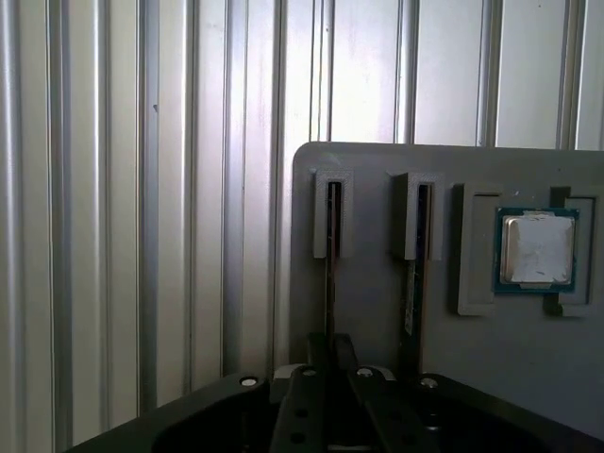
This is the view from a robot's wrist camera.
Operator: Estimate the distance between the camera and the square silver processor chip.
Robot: About 6.2 in from the camera.
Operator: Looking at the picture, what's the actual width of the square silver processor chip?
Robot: About 1.2 in across.
